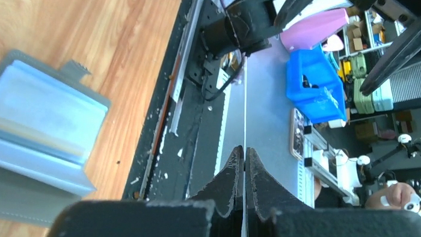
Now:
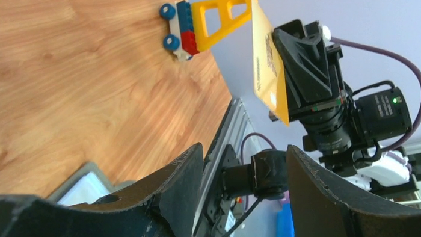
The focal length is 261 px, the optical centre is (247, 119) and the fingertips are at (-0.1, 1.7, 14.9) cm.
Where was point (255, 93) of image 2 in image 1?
out of view
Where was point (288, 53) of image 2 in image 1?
out of view
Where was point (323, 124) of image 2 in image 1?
out of view
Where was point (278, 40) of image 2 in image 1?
out of view
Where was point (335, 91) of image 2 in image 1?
out of view
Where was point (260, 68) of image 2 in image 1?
out of view
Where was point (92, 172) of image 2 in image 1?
[18, 61]
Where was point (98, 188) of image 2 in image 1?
[38, 76]
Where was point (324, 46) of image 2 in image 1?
out of view
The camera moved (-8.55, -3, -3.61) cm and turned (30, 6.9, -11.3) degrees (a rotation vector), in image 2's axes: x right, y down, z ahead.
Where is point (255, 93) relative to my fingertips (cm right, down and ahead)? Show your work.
Same point in image 1: out of view, so can't triangulate
Depth ≈ 14.5 cm
Right of the camera = (x − centre x) × depth / focal length = (255 − 247) × 14.5 / 261 = 0.4 cm
Down from the camera = (y − centre y) × depth / focal length = (93 − 119) × 14.5 / 261 = -1.4 cm
From the fingertips = (right, down, depth) − fingertips = (0.4, -1.4, 14.5) − (-0.1, 1.7, 14.9) = (0.5, -3.1, -0.4) cm
Between the fingers? no
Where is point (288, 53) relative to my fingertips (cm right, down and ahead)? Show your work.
Same point in image 1: out of view, so can't triangulate
Depth ≈ 20.9 cm
Right of the camera = (x − centre x) × depth / focal length = (288 − 247) × 20.9 / 261 = 3.3 cm
Down from the camera = (y − centre y) × depth / focal length = (53 − 119) × 20.9 / 261 = -5.3 cm
From the fingertips = (right, down, depth) − fingertips = (3.3, -5.3, 20.9) − (-0.1, 1.7, 14.9) = (3.4, -7.0, 6.0) cm
Between the fingers? no
